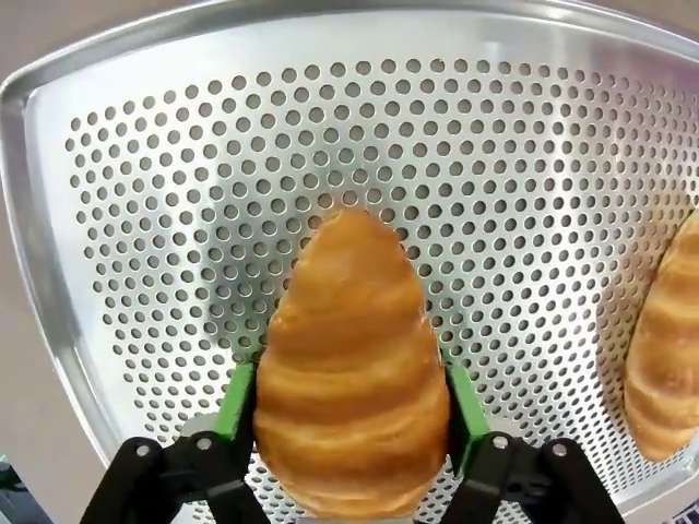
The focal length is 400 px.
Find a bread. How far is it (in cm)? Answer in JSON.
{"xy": [353, 408], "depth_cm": 10.2}
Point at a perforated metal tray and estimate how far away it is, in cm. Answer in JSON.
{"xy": [520, 135], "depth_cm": 12.5}
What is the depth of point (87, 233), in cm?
12.7
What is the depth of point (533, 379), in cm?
16.0
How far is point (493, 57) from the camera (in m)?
0.12
